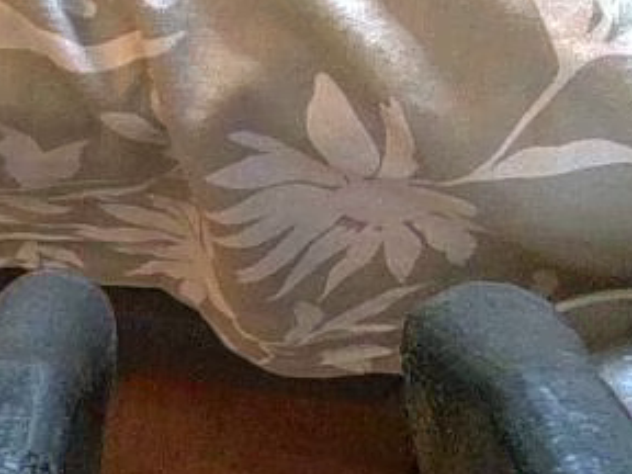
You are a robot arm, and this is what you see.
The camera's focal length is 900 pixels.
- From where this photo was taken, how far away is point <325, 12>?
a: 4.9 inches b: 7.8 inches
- b
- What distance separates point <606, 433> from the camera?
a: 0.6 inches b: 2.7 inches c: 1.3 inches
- b
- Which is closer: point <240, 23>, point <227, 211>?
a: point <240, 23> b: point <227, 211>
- a
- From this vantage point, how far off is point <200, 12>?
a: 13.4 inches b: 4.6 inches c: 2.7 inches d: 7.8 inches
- d
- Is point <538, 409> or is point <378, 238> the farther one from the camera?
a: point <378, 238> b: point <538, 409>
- a
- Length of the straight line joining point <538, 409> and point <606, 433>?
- 0.2 inches
